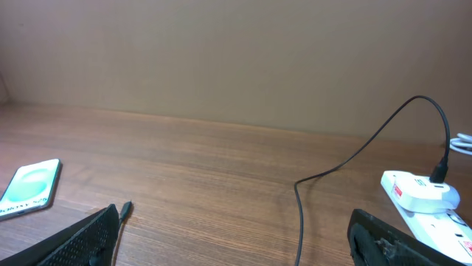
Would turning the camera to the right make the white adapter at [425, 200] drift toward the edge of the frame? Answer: No.
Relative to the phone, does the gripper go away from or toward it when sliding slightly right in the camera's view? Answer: Away from.
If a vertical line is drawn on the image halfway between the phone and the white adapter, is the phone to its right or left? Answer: Left.
